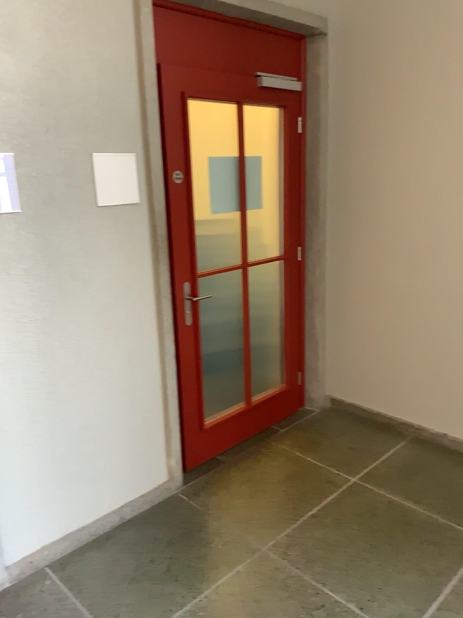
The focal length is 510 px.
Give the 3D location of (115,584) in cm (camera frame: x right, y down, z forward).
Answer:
(-47, 114, 208)

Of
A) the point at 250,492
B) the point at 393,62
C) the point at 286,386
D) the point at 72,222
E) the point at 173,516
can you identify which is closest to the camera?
the point at 72,222

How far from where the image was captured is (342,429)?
3.28 metres

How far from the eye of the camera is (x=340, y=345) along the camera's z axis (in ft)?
11.5

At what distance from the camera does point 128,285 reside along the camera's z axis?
2354 millimetres

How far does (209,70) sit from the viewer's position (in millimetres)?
2598

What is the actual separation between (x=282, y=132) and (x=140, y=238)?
4.48 ft

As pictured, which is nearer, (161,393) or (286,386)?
(161,393)

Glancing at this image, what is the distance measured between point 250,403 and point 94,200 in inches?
65.0

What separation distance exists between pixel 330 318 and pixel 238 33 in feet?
5.99

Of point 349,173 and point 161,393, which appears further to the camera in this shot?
point 349,173

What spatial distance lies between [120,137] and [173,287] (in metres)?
0.77

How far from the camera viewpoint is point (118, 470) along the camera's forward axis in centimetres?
247

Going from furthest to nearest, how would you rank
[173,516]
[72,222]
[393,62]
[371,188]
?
[371,188], [393,62], [173,516], [72,222]

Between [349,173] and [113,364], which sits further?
[349,173]

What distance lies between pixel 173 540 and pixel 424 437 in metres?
1.64

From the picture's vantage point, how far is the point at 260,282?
3.23 m

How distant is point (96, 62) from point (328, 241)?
1.84 meters

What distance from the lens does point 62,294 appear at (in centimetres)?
213

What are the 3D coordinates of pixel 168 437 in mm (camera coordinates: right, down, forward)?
(-318, 693, 2641)

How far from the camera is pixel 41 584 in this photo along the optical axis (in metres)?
2.10

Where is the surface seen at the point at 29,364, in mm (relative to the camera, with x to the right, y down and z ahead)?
(-813, 251, 2068)

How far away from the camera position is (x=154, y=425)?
2.59 meters
